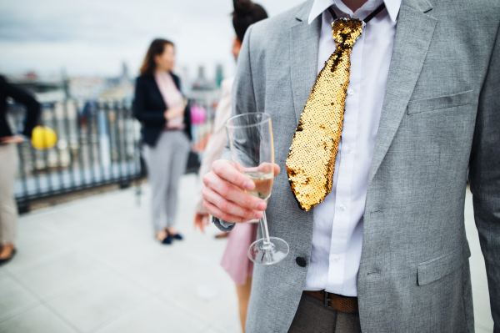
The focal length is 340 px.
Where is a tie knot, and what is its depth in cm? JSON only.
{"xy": [347, 32], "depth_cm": 62.4}
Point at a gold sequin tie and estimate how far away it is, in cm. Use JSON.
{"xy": [322, 122], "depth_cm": 60.2}
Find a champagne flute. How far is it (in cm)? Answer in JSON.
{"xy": [257, 170], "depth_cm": 53.9}
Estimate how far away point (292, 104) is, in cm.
65.7
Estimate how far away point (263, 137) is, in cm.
53.4
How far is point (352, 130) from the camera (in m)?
0.619
